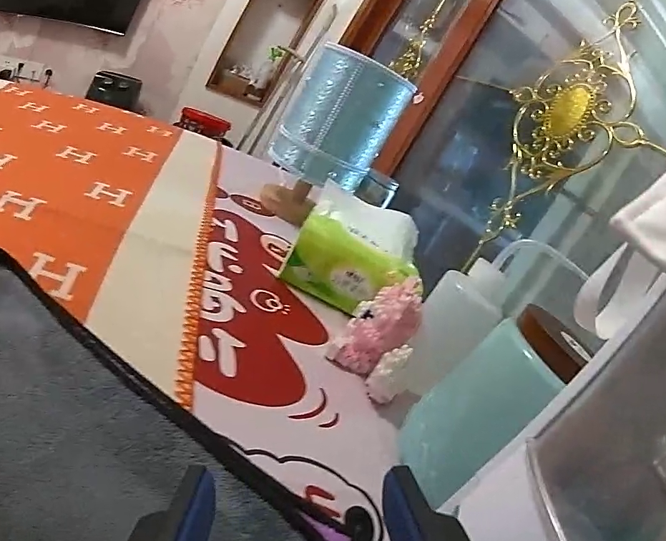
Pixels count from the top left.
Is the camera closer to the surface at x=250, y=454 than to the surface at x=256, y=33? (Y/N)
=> Y
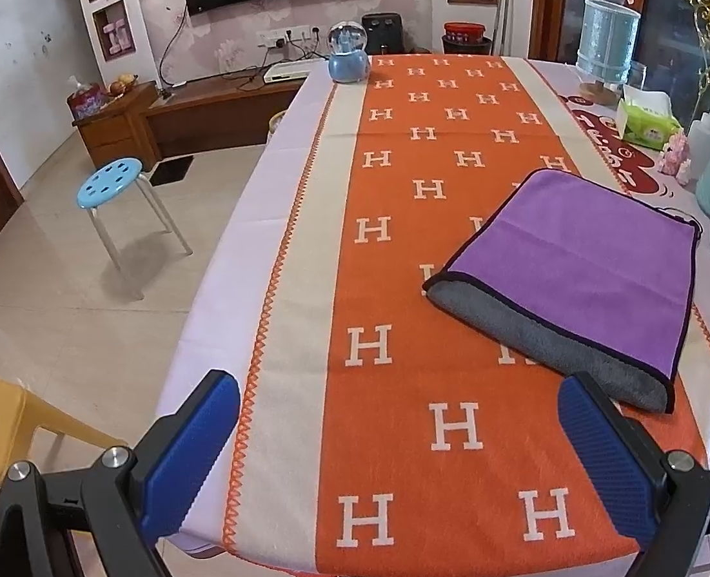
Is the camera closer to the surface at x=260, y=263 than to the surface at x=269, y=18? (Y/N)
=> Y
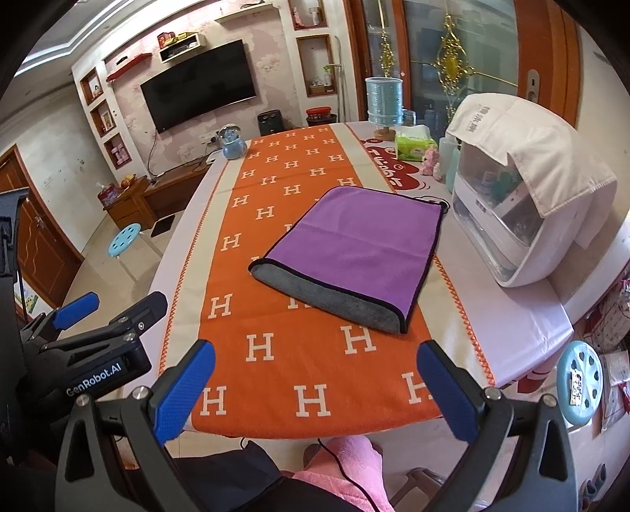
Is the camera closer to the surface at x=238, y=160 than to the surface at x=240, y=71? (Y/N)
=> Y
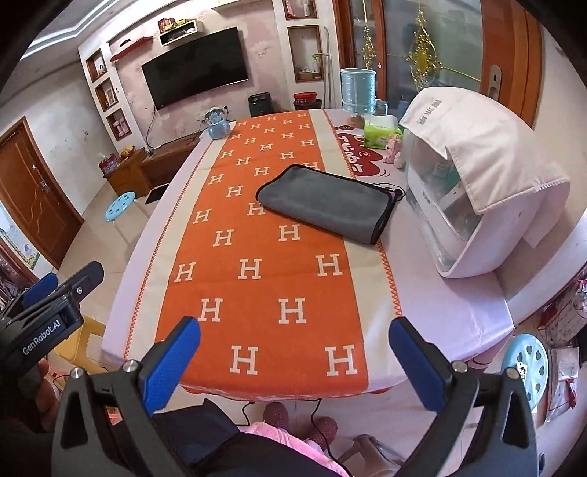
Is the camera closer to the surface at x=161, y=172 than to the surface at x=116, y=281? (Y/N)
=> N
